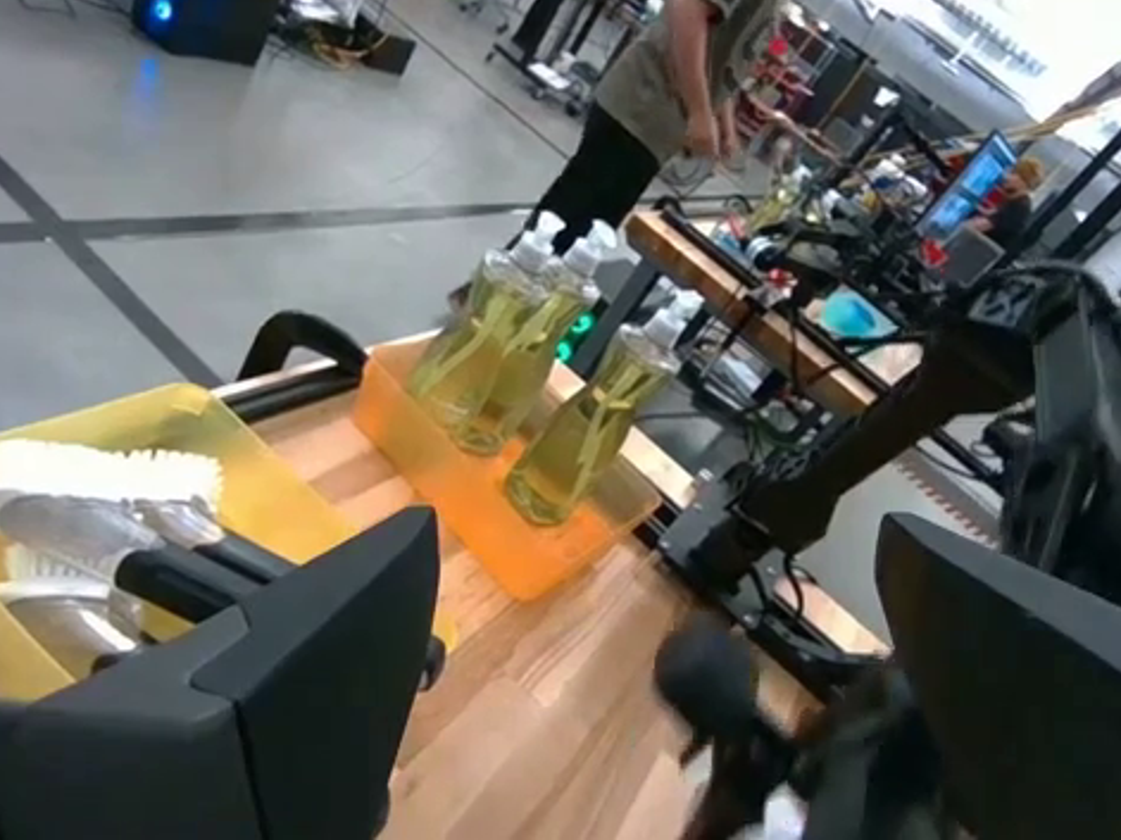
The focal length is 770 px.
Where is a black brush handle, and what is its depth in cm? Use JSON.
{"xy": [165, 577], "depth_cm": 39.1}
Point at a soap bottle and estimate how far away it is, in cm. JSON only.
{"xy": [458, 367], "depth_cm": 64.7}
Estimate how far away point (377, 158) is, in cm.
347.2
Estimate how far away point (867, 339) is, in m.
1.87
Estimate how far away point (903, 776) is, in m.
0.29
